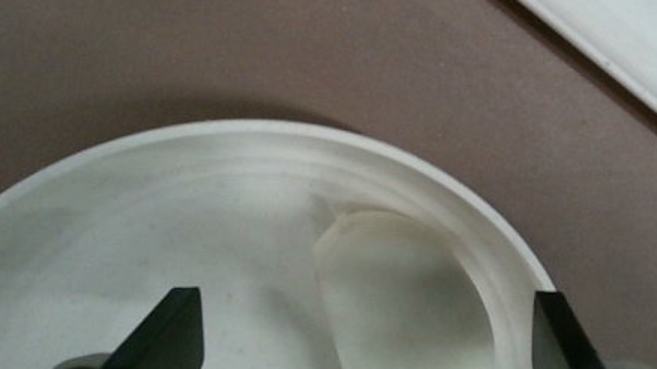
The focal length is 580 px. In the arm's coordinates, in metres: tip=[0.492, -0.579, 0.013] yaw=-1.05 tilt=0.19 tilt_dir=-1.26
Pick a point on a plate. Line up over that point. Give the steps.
Plate: at (144, 221)
Where the gripper would land: (367, 326)
Error right in the image ≈ -0.060 m
Error up in the image ≈ 0.031 m
Image right, in the arm's axes = (cos(yaw), sin(yaw)) = (cos(-1.05), sin(-1.05)) = (0.498, -0.867)
Image up, in the arm's axes = (-sin(yaw), cos(yaw)) = (0.867, 0.498)
Move = error right × image right + error up × image up = -0.060 × (0.498, -0.867) + 0.031 × (0.867, 0.498) = (-0.003, 0.067) m
Goal = tip + move = (0.492, -0.579) + (-0.003, 0.067) = (0.489, -0.512) m
Distance to move = √((-0.003)² + 0.067²) = 0.067 m
Lined up to begin with (within 0.02 m)? 0.067 ≥ 0.02, so no
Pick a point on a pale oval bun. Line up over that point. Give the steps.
Pale oval bun: at (414, 341)
Where the gripper would land: (367, 326)
Error right in the image ≈ 0.013 m
Error up in the image ≈ -0.005 m
Image right, in the arm's axes = (cos(yaw), sin(yaw)) = (cos(-1.05), sin(-1.05)) = (0.498, -0.867)
Image up, in the arm's axes = (-sin(yaw), cos(yaw)) = (0.867, 0.498)
Move = error right × image right + error up × image up = 0.013 × (0.498, -0.867) + (-0.005) × (0.867, 0.498) = (0.002, -0.014) m
Goal = tip + move = (0.492, -0.579) + (0.002, -0.014) = (0.494, -0.593) m
Distance to move = √(0.002² + (-0.014)²) = 0.014 m
Lined up to begin with (within 0.02 m)? 0.014 < 0.02, so yes
